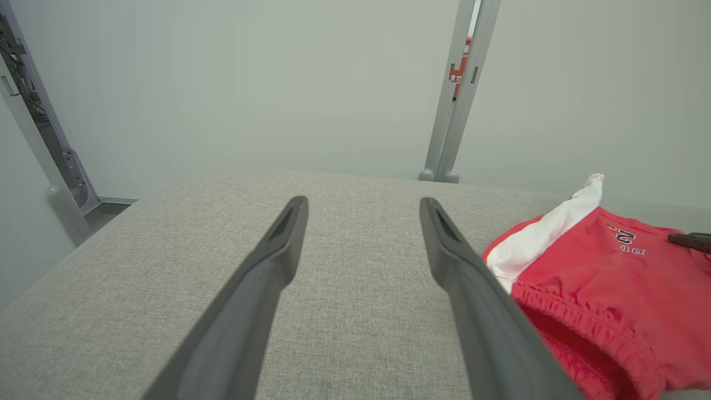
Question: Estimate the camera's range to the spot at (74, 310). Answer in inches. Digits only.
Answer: 8.0

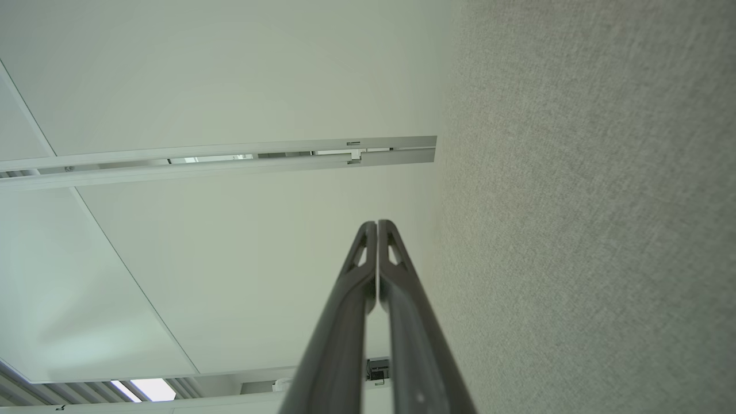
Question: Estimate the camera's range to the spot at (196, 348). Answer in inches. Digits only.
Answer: 46.8

